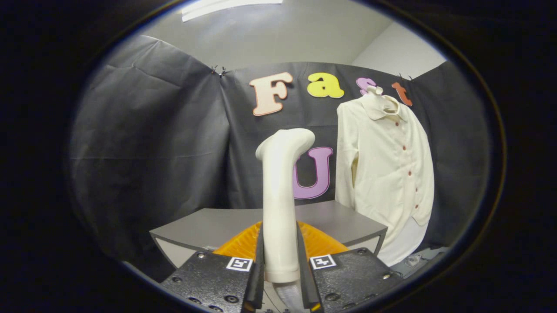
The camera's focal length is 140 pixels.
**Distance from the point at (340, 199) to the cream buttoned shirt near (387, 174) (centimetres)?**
18.5cm

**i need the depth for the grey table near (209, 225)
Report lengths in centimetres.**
30.4cm

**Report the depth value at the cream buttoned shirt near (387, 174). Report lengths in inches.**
13.6in

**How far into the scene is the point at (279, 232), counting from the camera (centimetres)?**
11.0cm

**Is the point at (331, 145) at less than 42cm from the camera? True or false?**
false

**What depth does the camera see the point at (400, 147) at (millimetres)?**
360mm

